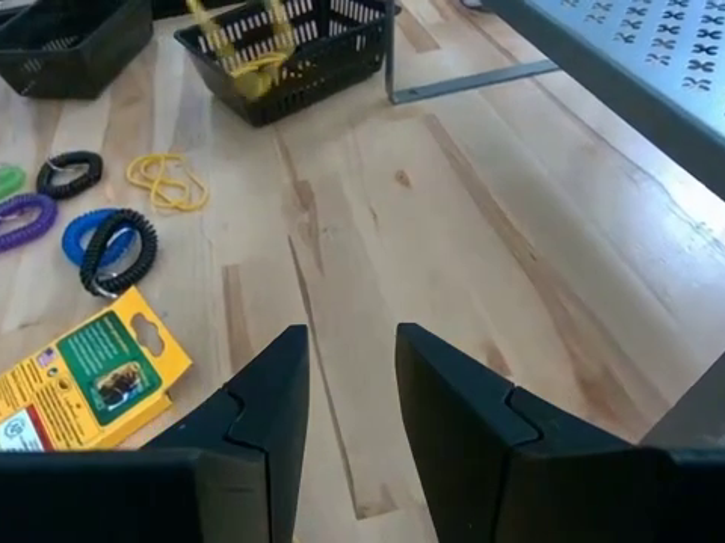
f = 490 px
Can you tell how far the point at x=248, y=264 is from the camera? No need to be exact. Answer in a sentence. The camera is separated from the point at x=248, y=264 by 29 centimetres.
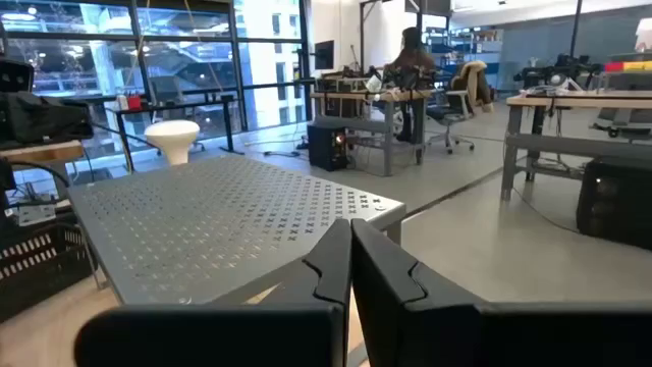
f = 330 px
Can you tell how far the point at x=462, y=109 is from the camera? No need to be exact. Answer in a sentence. The camera is separated from the point at x=462, y=109 by 374 centimetres.
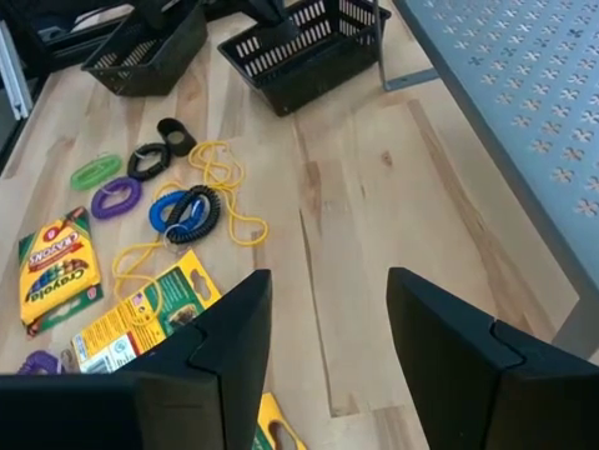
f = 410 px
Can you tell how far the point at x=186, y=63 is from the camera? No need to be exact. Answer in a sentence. The camera is separated from the point at x=186, y=63 by 53 centimetres.
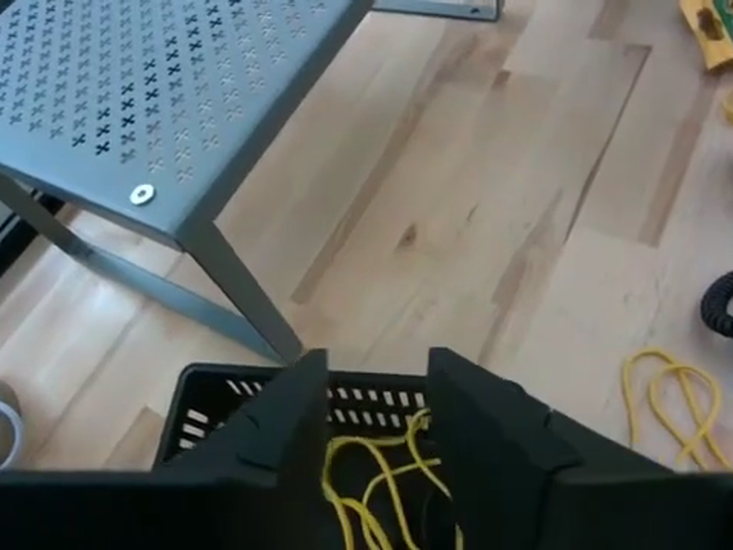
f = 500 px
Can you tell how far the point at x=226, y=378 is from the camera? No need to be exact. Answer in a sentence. The camera is separated from the point at x=226, y=378 by 23 centimetres.
